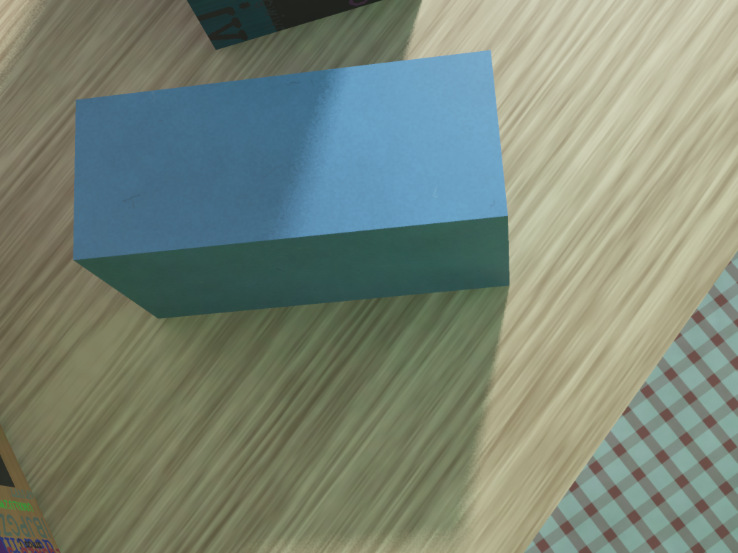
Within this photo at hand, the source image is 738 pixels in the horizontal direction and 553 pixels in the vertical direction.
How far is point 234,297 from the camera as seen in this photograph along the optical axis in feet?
0.857

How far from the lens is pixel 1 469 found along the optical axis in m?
0.259

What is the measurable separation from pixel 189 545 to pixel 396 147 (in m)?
0.114

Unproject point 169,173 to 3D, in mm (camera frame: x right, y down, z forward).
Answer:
(-43, -22, 227)

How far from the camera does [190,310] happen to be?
272mm

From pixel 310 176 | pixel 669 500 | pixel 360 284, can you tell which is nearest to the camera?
pixel 310 176

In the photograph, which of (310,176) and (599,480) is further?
(599,480)

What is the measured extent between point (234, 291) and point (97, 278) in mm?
48

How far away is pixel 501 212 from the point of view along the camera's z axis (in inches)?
8.44

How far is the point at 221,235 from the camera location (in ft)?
0.726

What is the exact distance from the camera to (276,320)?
273 millimetres

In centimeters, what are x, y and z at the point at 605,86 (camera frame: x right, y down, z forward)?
(6.3, -5.0, 27.8)

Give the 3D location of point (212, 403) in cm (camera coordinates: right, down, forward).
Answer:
(-4.0, 3.3, 27.0)

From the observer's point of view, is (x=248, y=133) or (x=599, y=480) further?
(x=599, y=480)

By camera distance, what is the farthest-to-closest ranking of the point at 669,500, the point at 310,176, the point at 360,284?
the point at 669,500
the point at 360,284
the point at 310,176

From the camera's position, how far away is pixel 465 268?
25.0 cm

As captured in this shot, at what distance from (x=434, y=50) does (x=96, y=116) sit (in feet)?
0.325

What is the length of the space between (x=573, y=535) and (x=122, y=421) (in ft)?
2.572

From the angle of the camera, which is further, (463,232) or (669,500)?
(669,500)

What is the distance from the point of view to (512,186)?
0.274m

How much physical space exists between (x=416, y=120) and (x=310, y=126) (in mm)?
23

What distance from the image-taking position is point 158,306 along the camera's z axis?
26.5 cm

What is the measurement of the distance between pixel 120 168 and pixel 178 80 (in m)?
0.074
